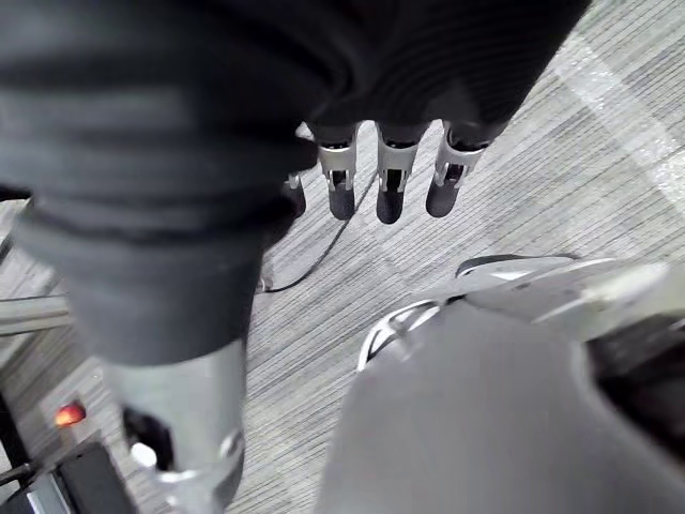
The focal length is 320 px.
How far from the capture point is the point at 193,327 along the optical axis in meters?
0.061

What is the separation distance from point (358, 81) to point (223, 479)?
0.096 meters

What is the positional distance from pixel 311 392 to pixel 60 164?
25.77 inches

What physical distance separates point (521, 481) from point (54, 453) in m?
1.239

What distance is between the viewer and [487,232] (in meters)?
0.551

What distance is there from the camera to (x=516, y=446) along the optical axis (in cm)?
9.4

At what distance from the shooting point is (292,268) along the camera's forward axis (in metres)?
0.649

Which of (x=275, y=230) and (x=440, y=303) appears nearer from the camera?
(x=275, y=230)

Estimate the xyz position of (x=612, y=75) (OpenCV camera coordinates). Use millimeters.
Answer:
(426, -297, 487)

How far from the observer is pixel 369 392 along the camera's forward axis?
153 millimetres

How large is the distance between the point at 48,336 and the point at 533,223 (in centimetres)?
116.1

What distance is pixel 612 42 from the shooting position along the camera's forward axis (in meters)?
0.484

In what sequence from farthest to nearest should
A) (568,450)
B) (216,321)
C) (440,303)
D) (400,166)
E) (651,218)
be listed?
(651,218) > (440,303) > (400,166) > (568,450) > (216,321)

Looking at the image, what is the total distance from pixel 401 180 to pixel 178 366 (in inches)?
5.08

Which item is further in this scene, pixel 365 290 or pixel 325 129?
pixel 365 290

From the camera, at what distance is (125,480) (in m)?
0.812

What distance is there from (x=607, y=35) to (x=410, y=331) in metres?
0.618

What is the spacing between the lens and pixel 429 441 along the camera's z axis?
111 mm

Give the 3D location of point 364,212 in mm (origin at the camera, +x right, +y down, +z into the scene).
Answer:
(56, -105, 594)

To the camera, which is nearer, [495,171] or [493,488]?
[493,488]

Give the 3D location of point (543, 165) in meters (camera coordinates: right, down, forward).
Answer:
(0.335, -0.167, 0.519)

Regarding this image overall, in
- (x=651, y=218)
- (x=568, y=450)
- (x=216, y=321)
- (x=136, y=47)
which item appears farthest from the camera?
(x=651, y=218)

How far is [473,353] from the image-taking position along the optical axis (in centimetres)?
13.8
